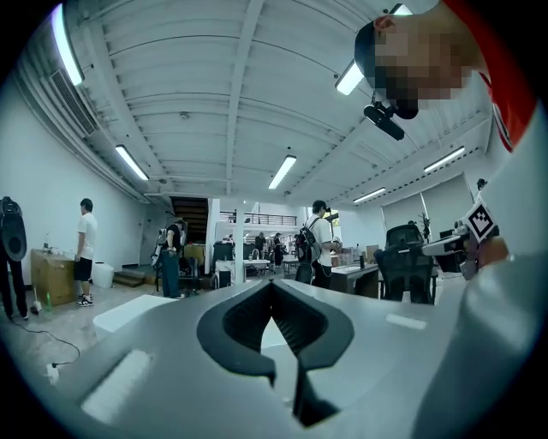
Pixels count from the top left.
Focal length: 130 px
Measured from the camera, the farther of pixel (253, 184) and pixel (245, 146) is pixel (253, 184).
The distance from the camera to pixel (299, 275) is 154 centimetres.
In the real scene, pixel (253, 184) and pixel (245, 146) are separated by 152 centimetres, point to point.
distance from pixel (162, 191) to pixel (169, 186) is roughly 42 centimetres
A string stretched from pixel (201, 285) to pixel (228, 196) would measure 270 centimetres.
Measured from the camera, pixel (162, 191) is 324 centimetres away.
